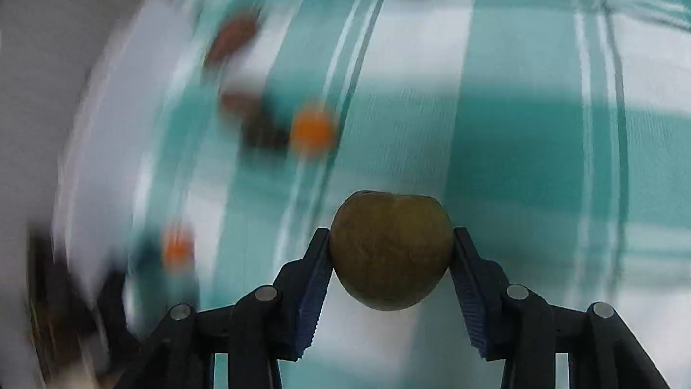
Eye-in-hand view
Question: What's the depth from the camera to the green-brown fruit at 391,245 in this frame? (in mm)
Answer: about 94 mm

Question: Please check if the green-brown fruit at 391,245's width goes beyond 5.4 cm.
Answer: no

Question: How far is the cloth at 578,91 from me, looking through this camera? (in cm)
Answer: about 14.4 cm

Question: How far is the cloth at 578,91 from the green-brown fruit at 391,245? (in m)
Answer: about 0.136 m

